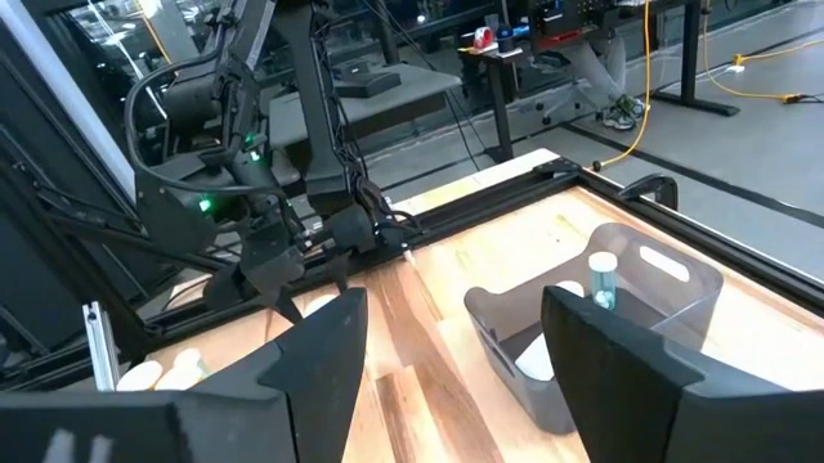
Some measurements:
The distance from the fingertips to the gray bin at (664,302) is 38.1cm.
The remaining forward travel before the fingers are even with the white cap at (601,259) is 29.0cm.
To be in line with the white cap at (601,259), the fingertips should slide 17.1cm to the right.
